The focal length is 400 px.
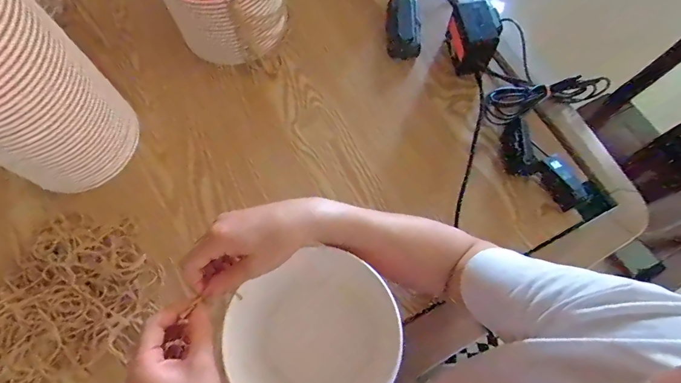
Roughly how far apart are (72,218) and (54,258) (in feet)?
0.188

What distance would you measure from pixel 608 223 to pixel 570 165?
9.0 cm

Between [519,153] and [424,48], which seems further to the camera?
[424,48]

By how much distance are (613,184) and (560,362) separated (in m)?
0.373

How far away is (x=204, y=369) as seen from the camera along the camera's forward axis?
0.323 m

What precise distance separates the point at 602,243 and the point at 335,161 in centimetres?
38.2

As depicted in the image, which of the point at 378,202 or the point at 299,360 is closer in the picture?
the point at 299,360

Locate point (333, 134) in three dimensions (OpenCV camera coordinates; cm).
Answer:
(-1.0, -8.2, 57.9)

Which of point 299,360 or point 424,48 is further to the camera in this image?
point 424,48

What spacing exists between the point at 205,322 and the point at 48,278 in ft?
0.875

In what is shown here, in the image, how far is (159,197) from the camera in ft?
1.794

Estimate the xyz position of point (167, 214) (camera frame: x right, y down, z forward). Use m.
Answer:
(-0.229, 0.031, 0.537)

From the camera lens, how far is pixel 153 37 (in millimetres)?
642

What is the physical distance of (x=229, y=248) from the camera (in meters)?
0.343

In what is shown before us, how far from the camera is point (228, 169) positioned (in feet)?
1.853

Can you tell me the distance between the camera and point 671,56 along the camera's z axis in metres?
0.803

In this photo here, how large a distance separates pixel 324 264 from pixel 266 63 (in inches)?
12.80

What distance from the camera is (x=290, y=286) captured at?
0.480 metres

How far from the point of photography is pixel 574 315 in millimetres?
291

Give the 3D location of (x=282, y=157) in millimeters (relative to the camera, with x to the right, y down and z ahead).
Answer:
(-82, -47, 572)

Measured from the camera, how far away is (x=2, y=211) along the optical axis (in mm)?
531
